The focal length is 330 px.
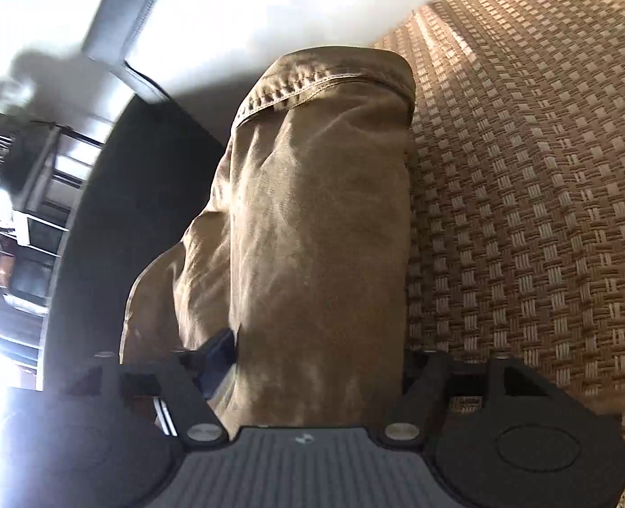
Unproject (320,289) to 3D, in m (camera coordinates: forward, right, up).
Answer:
(0.109, 0.003, -0.012)

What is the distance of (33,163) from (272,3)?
2.410 ft

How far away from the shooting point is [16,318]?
1095 millimetres

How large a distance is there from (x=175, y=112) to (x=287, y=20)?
1.098 feet

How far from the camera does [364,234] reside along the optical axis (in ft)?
0.378

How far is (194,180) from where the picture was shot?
632 mm

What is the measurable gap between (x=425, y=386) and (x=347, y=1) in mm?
529

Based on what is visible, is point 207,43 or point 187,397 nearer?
point 187,397

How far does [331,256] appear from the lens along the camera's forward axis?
0.112 metres

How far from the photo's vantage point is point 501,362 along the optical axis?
79mm

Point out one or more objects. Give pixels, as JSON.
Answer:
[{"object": "woven seat cover", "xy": [542, 186]}, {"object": "garment", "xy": [308, 213]}]

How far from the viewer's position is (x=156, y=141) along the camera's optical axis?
0.609 meters

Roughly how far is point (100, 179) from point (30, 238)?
55.3cm

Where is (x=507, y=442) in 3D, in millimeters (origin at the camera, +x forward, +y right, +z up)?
(47, 37, -35)

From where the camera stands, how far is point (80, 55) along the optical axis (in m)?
0.550

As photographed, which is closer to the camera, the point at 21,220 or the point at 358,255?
the point at 358,255

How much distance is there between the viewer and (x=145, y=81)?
0.577 m

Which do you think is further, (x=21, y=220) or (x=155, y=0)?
(x=21, y=220)
